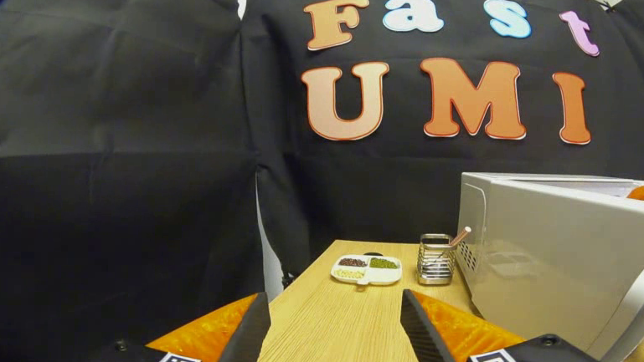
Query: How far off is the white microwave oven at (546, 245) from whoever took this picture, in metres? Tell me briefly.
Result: Depth: 0.209 metres.
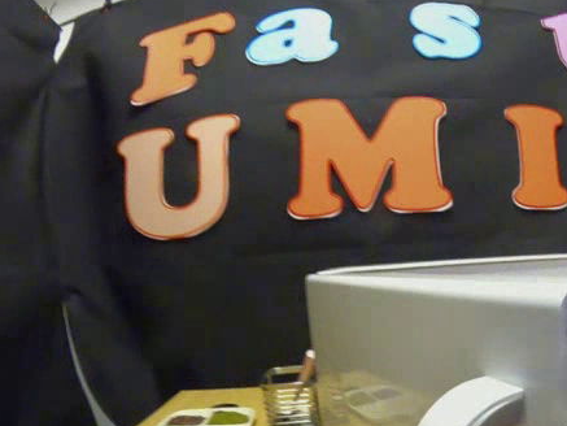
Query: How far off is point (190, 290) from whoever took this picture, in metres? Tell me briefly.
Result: Depth: 0.977 metres.
